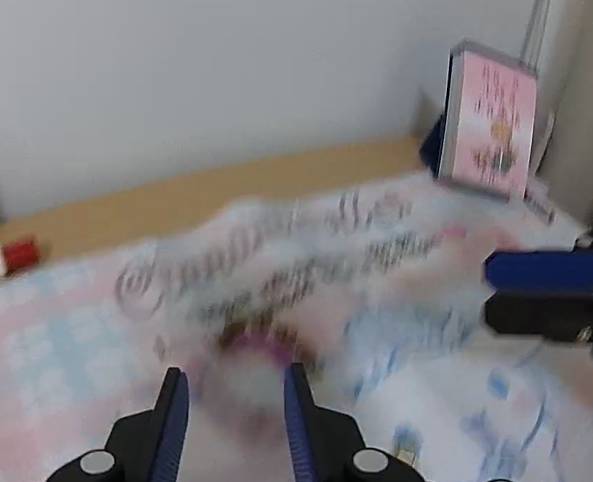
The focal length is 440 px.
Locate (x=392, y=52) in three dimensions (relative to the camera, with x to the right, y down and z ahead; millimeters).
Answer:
(119, -224, 481)

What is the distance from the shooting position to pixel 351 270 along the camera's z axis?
31.5 centimetres

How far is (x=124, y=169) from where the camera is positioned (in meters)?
0.355

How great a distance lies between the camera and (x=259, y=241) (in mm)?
307

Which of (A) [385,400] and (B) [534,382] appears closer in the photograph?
(A) [385,400]

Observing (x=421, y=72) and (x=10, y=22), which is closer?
(x=10, y=22)

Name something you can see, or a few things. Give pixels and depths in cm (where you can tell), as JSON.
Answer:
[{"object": "pastel printed mat", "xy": [19, 353], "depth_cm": 20.1}, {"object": "blurred purple beaded bracelet", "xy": [253, 350]}, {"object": "pink card", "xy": [491, 123], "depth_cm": 43.3}]

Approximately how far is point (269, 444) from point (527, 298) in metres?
0.138

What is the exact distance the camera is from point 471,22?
21.22 inches

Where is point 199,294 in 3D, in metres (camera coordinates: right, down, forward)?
(-0.061, 0.034, 0.269)

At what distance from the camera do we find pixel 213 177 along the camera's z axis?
389 mm

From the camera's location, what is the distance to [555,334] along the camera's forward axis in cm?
13.3

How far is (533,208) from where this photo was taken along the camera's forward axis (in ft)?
1.601

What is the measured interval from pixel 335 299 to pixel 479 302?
130mm

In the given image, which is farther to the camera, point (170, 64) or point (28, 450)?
point (170, 64)

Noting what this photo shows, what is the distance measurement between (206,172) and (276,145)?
0.092 meters

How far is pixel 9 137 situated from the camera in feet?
0.889

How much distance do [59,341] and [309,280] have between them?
161 millimetres
